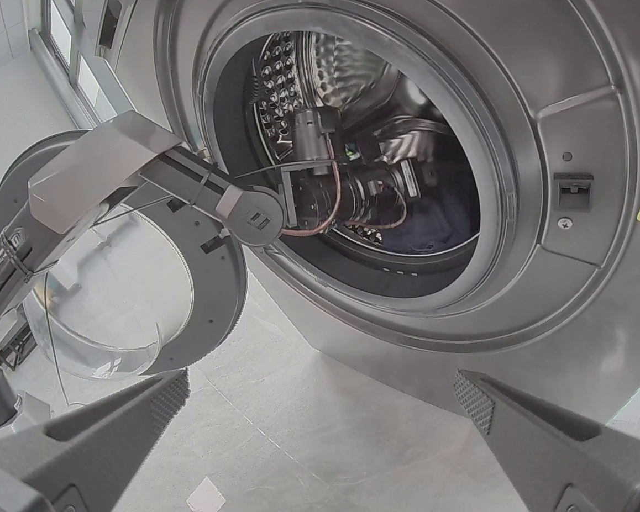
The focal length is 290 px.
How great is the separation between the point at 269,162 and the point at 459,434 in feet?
1.788

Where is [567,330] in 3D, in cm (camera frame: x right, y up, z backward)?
(19.2, -6.2, -17.9)

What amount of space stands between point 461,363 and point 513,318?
0.127 meters

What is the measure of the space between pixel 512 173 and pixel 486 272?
8.8cm

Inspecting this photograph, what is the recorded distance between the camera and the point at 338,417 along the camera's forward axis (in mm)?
554

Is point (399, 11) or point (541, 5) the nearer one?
point (541, 5)

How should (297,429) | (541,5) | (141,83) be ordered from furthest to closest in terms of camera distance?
(297,429) > (141,83) > (541,5)

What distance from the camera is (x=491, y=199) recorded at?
0.156 meters

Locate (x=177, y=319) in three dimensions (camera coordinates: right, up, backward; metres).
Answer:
(-0.228, -0.106, -0.431)

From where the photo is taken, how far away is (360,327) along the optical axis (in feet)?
1.365

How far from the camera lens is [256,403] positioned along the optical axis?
656mm

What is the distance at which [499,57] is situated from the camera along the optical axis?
0.330 feet

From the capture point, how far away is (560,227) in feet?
0.457

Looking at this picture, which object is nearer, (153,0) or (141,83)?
(153,0)

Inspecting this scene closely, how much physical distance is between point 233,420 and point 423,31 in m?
0.787

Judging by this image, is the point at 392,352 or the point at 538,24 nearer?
the point at 538,24

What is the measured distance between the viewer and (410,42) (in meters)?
0.116

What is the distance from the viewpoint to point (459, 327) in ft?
0.910

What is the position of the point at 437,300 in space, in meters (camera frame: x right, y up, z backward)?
(0.112, -0.044, -0.264)

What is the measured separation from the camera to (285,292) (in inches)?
20.15

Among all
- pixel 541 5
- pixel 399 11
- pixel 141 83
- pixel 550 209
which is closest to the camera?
pixel 541 5

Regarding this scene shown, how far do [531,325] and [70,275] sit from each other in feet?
1.902

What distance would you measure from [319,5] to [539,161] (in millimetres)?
147
